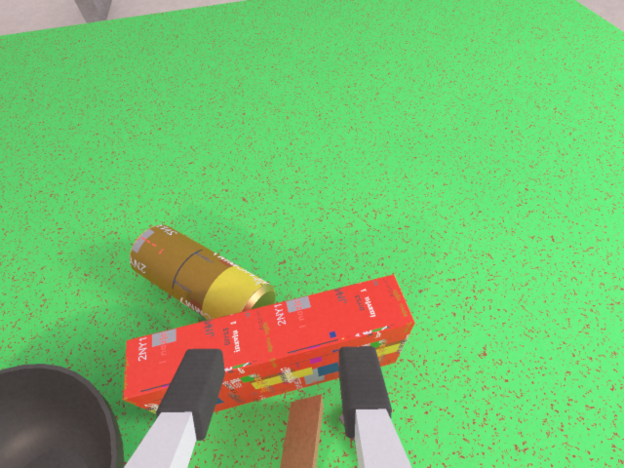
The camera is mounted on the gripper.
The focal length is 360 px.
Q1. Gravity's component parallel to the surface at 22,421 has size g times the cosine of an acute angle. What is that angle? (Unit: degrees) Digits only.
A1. 41

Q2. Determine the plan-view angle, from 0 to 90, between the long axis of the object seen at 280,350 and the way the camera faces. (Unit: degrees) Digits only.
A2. 80

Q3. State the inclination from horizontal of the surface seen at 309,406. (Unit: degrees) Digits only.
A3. 62

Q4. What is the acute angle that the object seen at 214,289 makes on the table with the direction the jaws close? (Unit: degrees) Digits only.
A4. 33

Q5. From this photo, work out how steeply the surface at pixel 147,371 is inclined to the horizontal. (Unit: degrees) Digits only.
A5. 0

